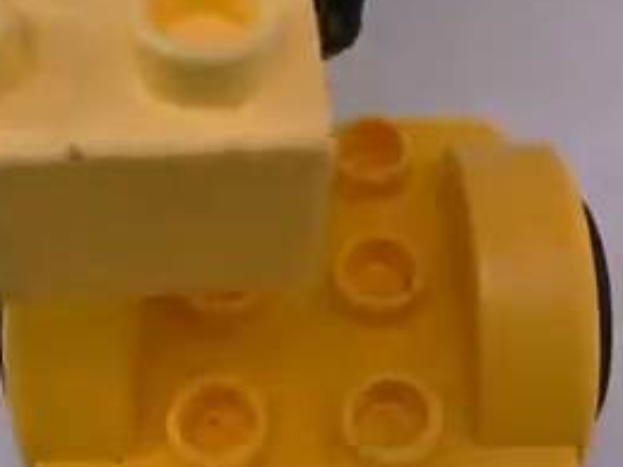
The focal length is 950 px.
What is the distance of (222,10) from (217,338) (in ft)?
0.12

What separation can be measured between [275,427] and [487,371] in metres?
0.02

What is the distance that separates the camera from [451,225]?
92 millimetres

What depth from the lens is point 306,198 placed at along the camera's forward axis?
0.202 ft

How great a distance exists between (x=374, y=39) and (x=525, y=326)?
76 millimetres

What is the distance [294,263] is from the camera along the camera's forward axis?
2.62 inches

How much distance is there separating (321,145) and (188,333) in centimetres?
3.6

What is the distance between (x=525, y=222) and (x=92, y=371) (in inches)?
1.60

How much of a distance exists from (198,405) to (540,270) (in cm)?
3.3

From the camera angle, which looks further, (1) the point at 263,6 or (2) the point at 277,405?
(2) the point at 277,405

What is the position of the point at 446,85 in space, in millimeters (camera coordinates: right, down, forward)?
(20, -22, 143)

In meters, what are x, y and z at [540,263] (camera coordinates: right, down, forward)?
(0.020, 0.003, 0.084)

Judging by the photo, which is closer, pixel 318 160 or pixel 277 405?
pixel 318 160

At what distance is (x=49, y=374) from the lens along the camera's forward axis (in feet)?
0.27

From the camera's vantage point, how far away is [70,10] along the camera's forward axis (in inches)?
2.39

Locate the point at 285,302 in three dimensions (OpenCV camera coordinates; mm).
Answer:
(-3, 6, 90)

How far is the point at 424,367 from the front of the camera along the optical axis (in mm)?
87

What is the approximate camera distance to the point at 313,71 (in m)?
0.06

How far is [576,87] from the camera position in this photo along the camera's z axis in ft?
0.47

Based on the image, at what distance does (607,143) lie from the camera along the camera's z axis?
0.14 m
